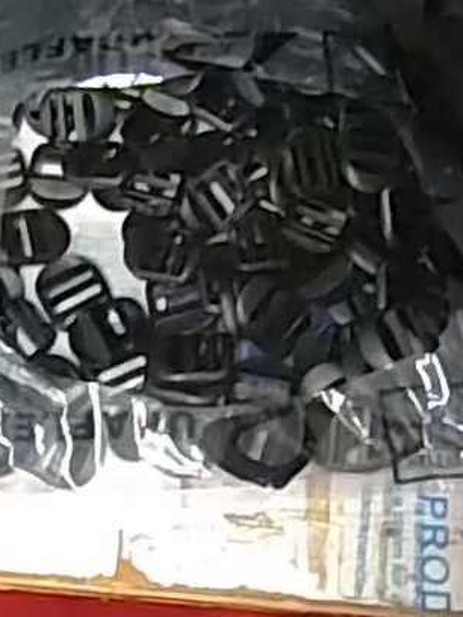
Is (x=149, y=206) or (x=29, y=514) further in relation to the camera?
(x=149, y=206)

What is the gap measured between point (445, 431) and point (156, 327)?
0.141 metres

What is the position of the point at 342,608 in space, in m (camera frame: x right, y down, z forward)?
(0.048, 0.127, 0.420)

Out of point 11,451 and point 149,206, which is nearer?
point 11,451

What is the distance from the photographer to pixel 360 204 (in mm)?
460

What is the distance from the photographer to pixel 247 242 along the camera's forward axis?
0.463 metres

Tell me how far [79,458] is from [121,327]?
2.54 inches

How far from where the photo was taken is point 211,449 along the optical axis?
0.420 meters

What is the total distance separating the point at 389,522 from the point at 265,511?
55mm

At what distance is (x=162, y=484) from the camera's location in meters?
0.428

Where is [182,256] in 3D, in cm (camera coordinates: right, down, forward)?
(-2.5, -2.6, 46.5)

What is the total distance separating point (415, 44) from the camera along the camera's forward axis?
45.8 centimetres

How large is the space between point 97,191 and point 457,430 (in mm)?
213

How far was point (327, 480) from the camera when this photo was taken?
434mm

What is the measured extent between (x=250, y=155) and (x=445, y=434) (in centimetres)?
17.2

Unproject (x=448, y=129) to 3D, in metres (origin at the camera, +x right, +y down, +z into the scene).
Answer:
(0.110, -0.090, 0.463)

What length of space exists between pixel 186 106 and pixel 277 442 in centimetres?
18.4

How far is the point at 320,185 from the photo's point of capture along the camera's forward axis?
46.9cm

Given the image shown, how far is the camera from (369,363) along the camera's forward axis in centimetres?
43.1

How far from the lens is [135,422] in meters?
0.425
